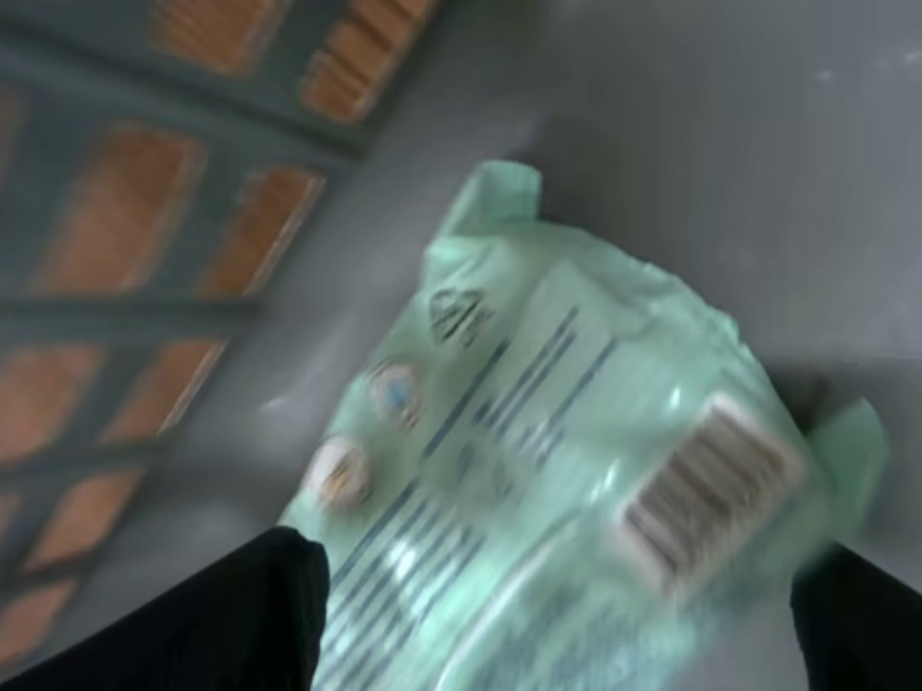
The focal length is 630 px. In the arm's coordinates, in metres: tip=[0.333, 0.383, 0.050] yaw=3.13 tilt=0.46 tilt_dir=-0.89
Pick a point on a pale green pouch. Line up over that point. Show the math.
Pale green pouch: pixel (569, 478)
Where the gripper would land: (546, 564)
Error right in the image ≈ 0.003 m
Error up in the image ≈ 0.013 m
Image right, in the arm's axes = (cos(yaw), sin(yaw)) = (cos(3.13), sin(3.13)) = (-1.000, 0.012)
Image up, in the arm's axes = (-sin(yaw), cos(yaw)) = (-0.012, -1.000)
Move = error right × image right + error up × image up = 0.003 × (-1.000, 0.012) + 0.013 × (-0.012, -1.000) = (-0.003, -0.013) m
Goal = tip + move = (0.333, 0.383) + (-0.003, -0.013) = (0.330, 0.370) m
Length of the move = √((-0.003)² + (-0.013)²) = 0.013 m
Lined up before the move (within 0.02 m)? 0.013 < 0.02, so yes
